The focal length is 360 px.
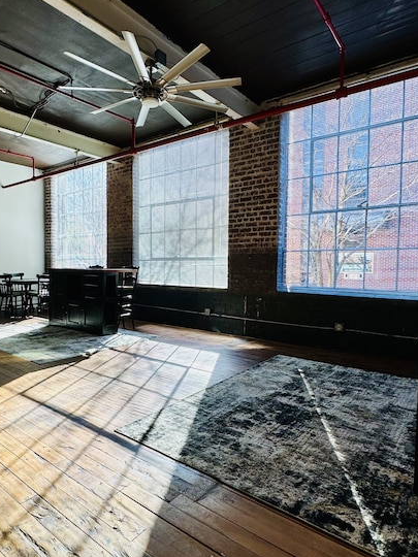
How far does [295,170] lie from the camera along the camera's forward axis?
17.0ft

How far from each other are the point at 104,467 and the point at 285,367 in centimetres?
245

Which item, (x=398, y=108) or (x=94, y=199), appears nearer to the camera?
(x=398, y=108)

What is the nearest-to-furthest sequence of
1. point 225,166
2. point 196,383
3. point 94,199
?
point 196,383, point 225,166, point 94,199

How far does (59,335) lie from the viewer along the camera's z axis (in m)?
5.46

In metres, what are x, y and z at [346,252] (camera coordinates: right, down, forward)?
(1.75, -0.33, 4.81)

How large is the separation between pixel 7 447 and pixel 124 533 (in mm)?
1090

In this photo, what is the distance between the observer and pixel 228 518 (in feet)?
5.43

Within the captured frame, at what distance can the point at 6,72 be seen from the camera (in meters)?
4.40

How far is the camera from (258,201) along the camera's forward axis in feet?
17.9

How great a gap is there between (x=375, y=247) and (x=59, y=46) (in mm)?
4334

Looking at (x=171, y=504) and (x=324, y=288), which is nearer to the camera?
(x=171, y=504)

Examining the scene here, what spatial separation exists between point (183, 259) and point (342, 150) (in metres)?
3.09

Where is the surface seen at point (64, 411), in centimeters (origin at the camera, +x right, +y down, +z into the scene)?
(-112, 103, 271)

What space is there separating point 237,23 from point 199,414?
371 cm

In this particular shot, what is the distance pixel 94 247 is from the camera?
806cm

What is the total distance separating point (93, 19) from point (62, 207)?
635 cm

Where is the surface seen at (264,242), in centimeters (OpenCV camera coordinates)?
(80, -52, 543)

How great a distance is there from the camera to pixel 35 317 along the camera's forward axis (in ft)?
23.7

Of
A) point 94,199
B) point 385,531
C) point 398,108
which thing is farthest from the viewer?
point 94,199

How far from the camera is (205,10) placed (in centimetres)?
344

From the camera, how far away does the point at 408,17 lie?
3.64m

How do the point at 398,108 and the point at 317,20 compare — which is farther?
the point at 398,108
